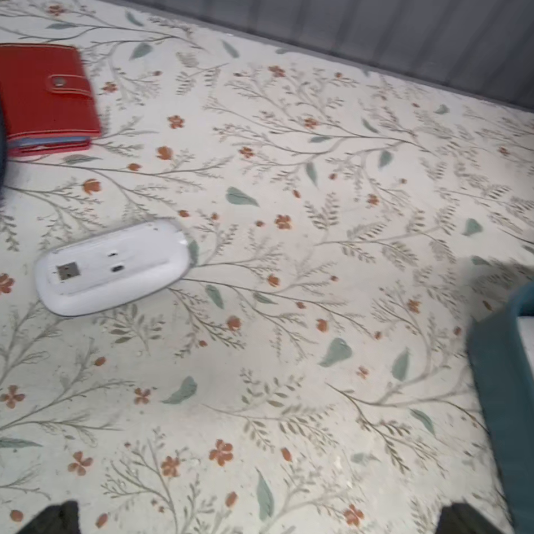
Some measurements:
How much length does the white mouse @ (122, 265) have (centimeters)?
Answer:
Estimated 10.9 cm.
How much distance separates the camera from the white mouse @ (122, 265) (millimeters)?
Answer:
Estimated at 279 mm.
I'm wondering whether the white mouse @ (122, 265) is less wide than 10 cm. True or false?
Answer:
true
